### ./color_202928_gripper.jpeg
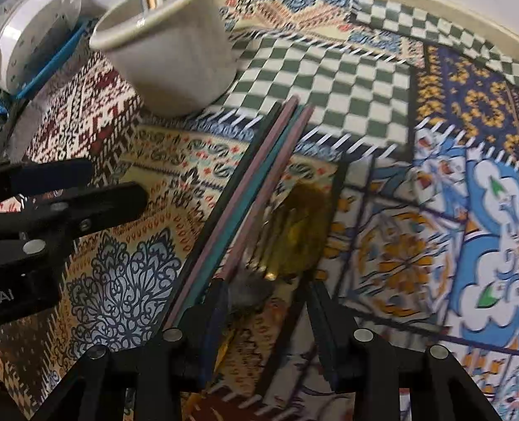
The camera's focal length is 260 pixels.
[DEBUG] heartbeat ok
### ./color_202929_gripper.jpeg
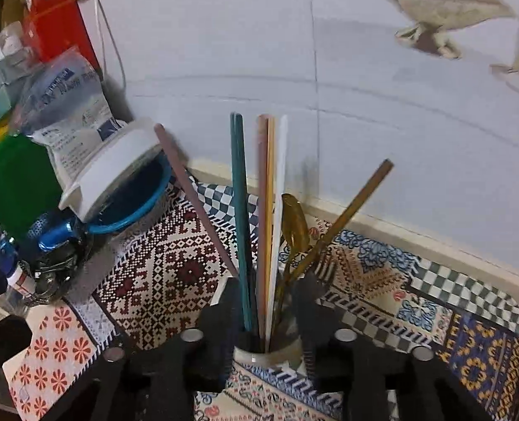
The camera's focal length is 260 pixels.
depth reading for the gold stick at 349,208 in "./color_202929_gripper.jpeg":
0.162 metres
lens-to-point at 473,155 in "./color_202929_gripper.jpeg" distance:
0.169 metres
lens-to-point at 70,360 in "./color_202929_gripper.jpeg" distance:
0.243 metres
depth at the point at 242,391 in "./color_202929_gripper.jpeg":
0.217 metres
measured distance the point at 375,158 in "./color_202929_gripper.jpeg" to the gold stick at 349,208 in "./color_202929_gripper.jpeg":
0.111 metres
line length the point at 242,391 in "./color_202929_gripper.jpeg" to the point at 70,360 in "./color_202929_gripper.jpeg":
0.254 metres
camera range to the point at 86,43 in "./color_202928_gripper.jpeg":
0.278 metres
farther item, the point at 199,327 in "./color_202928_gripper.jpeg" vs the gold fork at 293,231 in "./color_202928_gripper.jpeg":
the gold fork at 293,231 in "./color_202928_gripper.jpeg"
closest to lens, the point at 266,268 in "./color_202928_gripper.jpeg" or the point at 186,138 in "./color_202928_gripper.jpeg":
the point at 266,268 in "./color_202928_gripper.jpeg"
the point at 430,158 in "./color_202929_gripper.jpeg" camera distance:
0.202 metres
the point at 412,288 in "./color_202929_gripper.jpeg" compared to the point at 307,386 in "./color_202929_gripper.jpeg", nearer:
the point at 307,386 in "./color_202929_gripper.jpeg"
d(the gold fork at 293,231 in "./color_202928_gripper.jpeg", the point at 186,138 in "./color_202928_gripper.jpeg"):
0.108 metres
